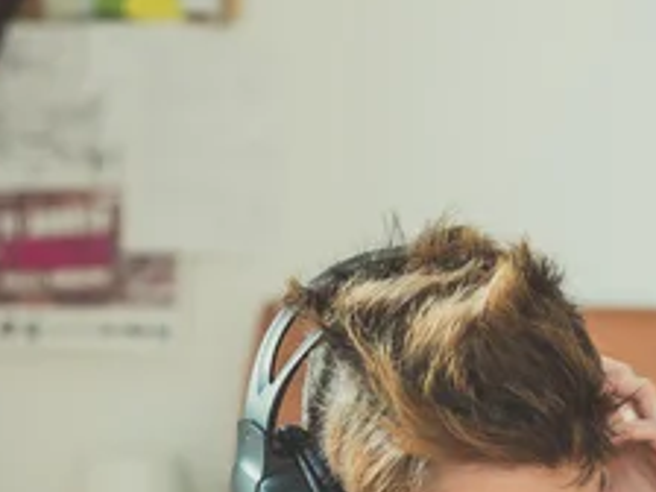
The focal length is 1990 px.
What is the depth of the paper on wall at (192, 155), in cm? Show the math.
Edges: (198, 27), (198, 253)
Actual size: about 35.9 cm
Apparent size = 253 - 27 = 226 px
Depth = focal length * actual size / apparent size = 1990 * 35.9 / 226 = 316.1 cm
